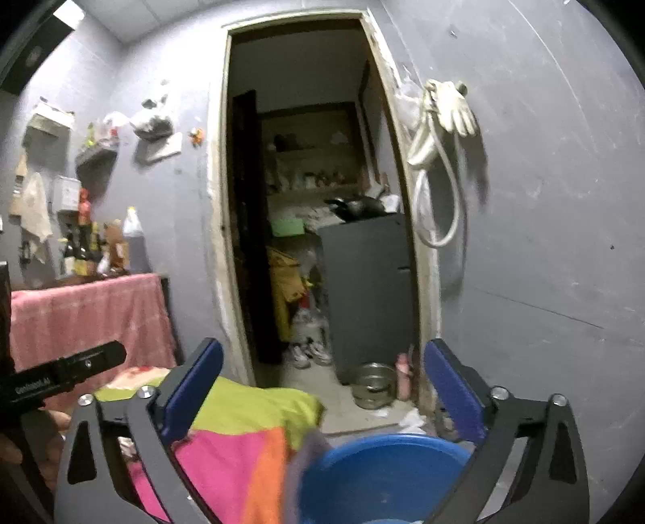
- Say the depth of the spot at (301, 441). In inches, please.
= 10.8
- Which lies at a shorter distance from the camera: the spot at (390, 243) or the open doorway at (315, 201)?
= spot at (390, 243)
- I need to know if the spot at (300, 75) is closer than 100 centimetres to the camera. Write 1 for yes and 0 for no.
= 0
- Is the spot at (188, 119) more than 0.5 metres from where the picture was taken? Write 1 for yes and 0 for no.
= 1
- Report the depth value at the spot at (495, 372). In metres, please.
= 0.556
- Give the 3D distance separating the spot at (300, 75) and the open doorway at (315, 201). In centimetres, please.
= 108.4
